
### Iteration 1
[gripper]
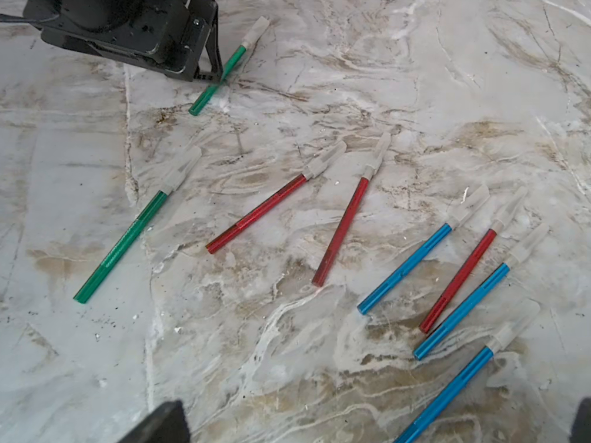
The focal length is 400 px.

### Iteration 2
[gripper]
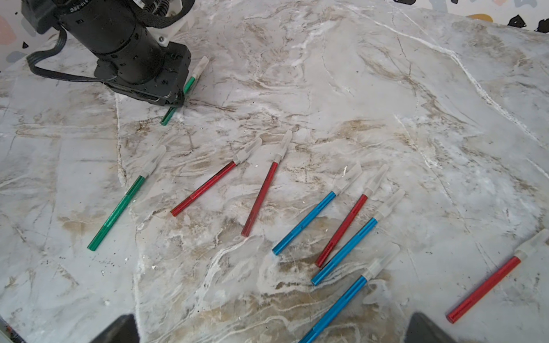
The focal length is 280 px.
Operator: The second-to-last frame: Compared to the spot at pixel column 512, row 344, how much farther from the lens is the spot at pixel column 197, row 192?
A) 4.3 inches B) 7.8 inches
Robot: A
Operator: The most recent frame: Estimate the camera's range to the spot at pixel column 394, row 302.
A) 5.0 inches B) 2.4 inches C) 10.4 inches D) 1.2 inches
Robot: C
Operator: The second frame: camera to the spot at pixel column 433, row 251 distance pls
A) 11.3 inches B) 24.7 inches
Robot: A
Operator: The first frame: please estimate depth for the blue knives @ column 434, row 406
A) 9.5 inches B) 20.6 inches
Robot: A
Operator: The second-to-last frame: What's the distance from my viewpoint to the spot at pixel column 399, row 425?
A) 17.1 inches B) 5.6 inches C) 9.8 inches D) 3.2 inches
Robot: C
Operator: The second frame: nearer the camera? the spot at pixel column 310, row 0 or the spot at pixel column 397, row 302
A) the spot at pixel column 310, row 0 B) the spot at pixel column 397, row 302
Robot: B
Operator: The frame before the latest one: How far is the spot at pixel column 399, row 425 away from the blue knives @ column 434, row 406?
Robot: 1.0 inches
